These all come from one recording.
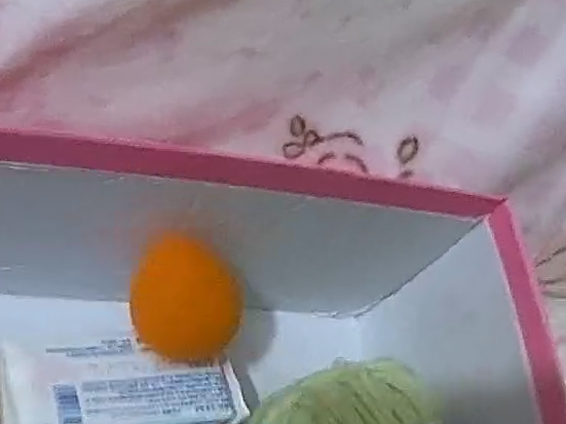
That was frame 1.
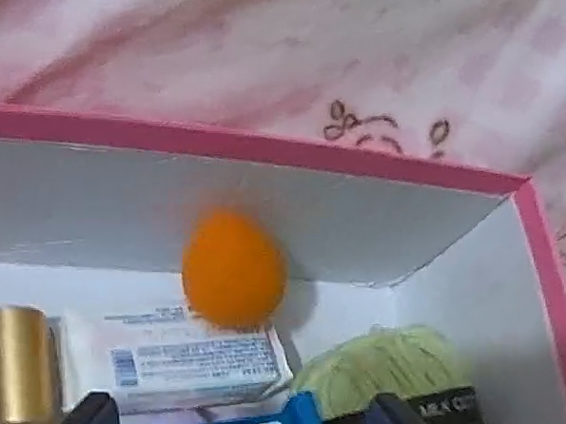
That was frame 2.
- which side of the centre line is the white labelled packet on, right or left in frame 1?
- Left.
